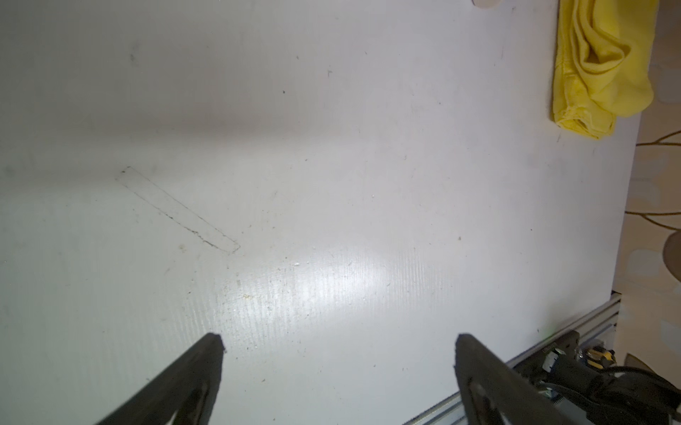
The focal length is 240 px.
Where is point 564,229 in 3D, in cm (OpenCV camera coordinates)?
(38.4, 2.8, 40.5)

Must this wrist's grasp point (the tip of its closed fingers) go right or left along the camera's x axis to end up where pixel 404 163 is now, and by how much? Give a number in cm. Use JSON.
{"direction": "right", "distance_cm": 6.8}

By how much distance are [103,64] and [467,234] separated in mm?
365

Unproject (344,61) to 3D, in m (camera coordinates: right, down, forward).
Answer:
(0.004, -0.122, 0.206)

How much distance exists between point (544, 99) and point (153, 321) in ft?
1.64

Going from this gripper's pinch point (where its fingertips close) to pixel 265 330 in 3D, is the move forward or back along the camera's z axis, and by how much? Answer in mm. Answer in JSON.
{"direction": "forward", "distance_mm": 117}

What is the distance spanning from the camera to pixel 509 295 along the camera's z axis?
0.37 meters

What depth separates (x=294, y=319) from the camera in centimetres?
22.2

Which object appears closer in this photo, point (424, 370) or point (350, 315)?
point (350, 315)

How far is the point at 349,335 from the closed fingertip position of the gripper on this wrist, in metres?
0.17

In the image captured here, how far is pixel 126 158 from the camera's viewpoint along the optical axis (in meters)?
0.16

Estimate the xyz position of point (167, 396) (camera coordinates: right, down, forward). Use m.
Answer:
(-0.048, 0.048, 0.066)

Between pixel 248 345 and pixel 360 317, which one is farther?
pixel 360 317

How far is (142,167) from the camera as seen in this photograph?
0.16m

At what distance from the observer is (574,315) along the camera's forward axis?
478 millimetres

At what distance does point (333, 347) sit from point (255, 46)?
10.30 inches

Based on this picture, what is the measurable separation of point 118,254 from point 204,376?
0.13 m

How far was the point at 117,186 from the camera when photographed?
157 millimetres

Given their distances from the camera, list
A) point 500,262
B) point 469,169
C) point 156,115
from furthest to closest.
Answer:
point 500,262
point 469,169
point 156,115

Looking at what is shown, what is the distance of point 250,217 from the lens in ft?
0.63

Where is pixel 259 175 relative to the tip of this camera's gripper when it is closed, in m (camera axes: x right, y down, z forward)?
(-0.065, -0.078, 0.096)

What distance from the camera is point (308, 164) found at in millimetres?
206

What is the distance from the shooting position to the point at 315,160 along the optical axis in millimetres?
208

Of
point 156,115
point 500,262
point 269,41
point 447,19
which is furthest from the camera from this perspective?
point 500,262

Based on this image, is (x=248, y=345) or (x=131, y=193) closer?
(x=131, y=193)

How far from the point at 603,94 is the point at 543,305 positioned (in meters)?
0.32

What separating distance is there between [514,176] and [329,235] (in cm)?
27.8
